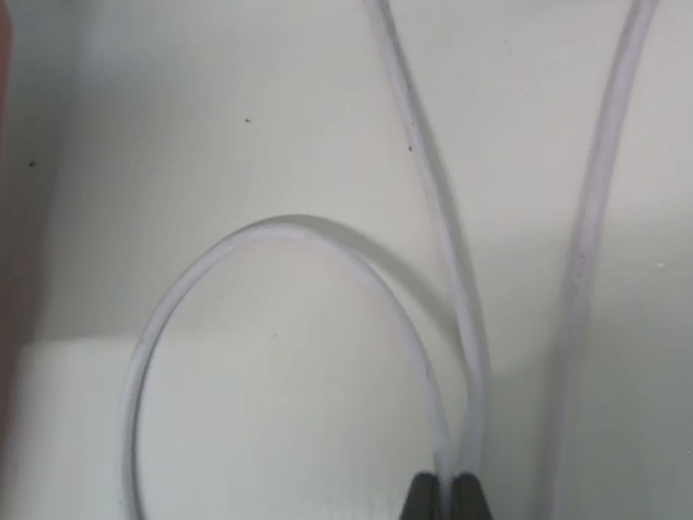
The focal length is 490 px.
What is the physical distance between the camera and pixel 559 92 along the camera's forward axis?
0.340 ft

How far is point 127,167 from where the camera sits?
0.496 feet

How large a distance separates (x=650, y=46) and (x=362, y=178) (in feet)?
0.239

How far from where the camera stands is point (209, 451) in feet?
0.434

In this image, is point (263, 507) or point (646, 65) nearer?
point (646, 65)

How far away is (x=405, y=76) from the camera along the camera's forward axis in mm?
119

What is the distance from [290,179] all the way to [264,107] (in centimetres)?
2.1

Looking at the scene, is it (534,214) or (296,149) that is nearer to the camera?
(534,214)

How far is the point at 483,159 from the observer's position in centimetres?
11.0

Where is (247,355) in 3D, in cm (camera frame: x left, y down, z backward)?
(2.3, 2.1, -13.1)

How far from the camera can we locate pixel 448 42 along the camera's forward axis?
4.55 inches

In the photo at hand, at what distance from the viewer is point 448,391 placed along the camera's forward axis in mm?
109

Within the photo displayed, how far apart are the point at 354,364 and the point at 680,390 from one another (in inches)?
2.78

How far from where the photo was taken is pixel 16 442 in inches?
6.19

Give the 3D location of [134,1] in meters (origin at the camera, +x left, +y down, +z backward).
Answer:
(0.061, -0.072, -0.157)

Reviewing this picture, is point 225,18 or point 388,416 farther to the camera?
point 225,18

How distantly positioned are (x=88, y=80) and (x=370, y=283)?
4.22 inches

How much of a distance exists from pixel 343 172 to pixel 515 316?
5.3 cm

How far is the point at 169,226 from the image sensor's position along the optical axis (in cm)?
14.4

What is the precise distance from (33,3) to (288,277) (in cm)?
12.6

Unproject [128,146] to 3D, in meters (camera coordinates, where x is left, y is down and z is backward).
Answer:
(0.059, -0.031, -0.152)
